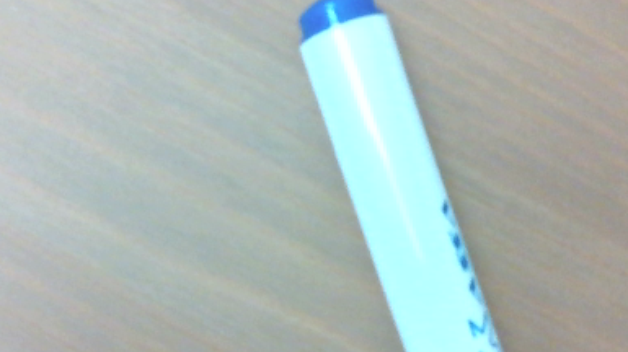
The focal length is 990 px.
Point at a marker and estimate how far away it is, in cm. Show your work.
Location: (433, 281)
Edges: (399, 331), (485, 300)
Span in the image = √((485 - 399)² + (331 - 300)²) = 91 px
Physical span ≈ 1.6 cm
Distance = focal length × physical span / span in the image = 990 × 1.6 / 91 = 17.4 cm
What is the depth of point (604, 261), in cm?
17.8
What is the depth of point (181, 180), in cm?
17.4
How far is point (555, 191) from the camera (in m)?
0.18
